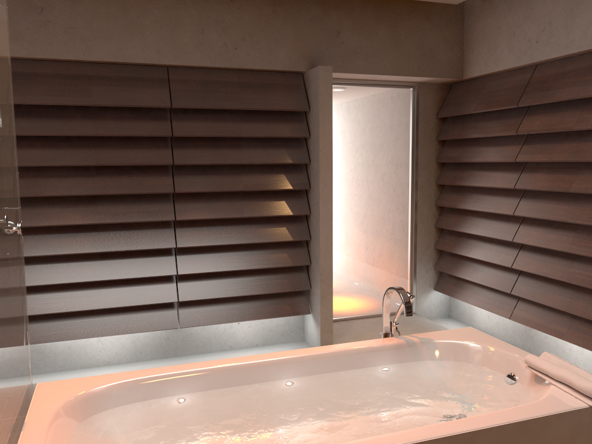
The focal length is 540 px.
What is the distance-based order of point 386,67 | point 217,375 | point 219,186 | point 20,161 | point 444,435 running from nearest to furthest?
1. point 444,435
2. point 217,375
3. point 20,161
4. point 219,186
5. point 386,67

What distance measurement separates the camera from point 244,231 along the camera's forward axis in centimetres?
391

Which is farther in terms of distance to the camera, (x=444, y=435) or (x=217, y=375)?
(x=217, y=375)

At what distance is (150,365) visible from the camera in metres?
3.82

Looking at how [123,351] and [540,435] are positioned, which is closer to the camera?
[540,435]

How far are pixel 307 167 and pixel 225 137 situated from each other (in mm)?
645

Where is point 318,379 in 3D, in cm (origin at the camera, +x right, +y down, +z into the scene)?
(10, 67, 231)

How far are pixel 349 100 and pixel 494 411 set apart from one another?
2.97 m

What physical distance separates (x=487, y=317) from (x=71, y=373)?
317 centimetres

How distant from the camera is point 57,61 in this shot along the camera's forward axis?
3.51m

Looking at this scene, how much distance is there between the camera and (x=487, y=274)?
4.17 m

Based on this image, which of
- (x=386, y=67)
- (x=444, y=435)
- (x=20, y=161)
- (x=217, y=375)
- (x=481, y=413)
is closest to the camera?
(x=444, y=435)

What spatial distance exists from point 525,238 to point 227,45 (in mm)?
2460

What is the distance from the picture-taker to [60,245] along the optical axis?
3.51 metres

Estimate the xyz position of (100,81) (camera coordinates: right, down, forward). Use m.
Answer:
(-1.27, -0.91, 3.54)

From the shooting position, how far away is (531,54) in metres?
3.69

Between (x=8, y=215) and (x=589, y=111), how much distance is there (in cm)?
314

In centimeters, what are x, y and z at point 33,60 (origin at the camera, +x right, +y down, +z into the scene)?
(-166, -102, 347)

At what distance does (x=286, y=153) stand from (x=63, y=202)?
154 cm

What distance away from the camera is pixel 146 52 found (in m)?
3.61

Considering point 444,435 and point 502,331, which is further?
point 502,331

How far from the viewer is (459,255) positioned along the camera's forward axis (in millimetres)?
4575

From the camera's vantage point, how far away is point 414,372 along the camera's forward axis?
2.37 metres
